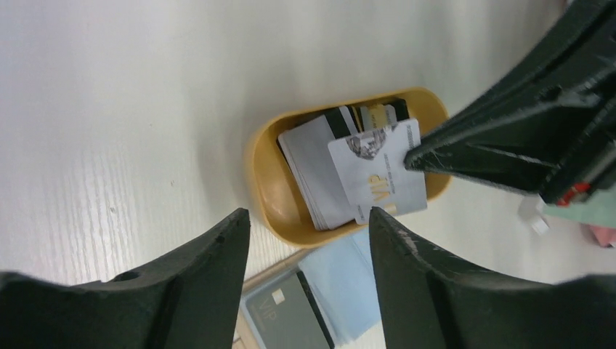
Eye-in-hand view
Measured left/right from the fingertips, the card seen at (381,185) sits 4.7cm to the right.
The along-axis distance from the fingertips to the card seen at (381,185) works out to 4.5cm.
